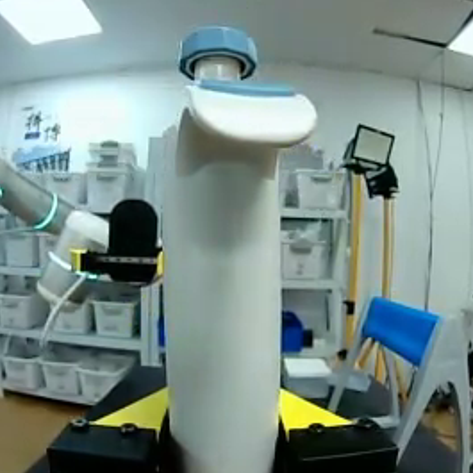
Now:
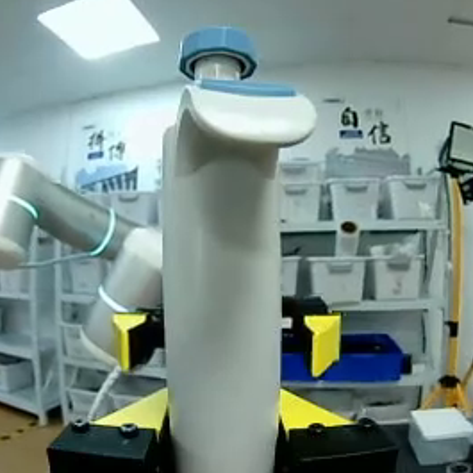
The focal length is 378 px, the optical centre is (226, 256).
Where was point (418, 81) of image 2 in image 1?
[339, 83]
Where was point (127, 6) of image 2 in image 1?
out of view
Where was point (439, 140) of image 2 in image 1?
[348, 139]
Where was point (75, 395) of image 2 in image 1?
[8, 363]
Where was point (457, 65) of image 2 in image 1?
[379, 71]
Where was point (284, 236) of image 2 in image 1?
hidden
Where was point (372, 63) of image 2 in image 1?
[297, 64]
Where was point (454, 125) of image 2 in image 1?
[360, 128]
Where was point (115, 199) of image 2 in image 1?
[49, 178]
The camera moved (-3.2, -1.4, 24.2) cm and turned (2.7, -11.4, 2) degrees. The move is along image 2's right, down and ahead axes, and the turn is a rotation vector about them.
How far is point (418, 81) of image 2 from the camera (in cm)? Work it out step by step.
In image 1: (339, 83)
Lens distortion: too large to triangulate
Depth by eye: about 229.9 cm
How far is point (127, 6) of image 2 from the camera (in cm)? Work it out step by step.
In image 1: out of view, so can't triangulate
Depth by eye: about 175.9 cm
